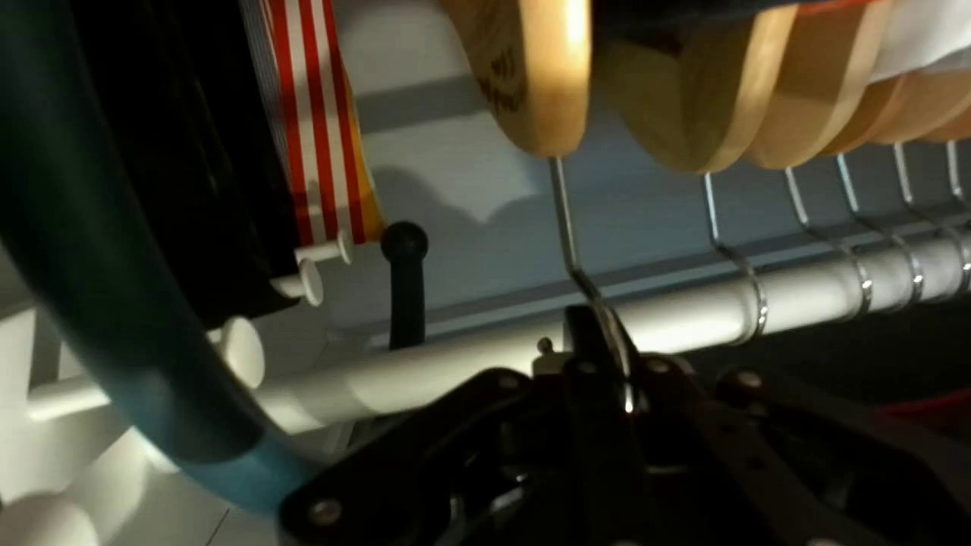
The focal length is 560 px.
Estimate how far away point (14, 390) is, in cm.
13.8
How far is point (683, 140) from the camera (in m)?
0.210
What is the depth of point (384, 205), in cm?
47.8
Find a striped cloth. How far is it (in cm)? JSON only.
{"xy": [312, 105], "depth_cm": 30.1}
